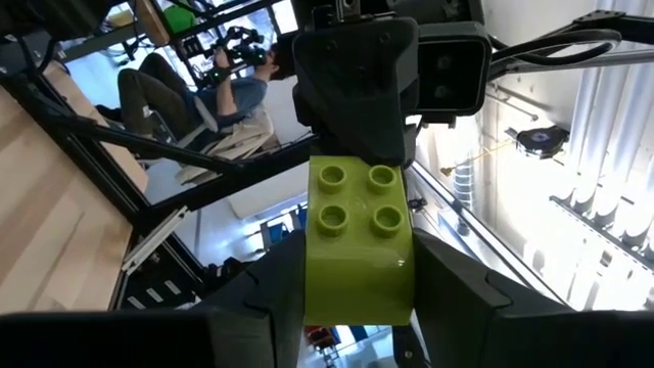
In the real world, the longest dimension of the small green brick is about 0.05 m.
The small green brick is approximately 0.03 m in width.
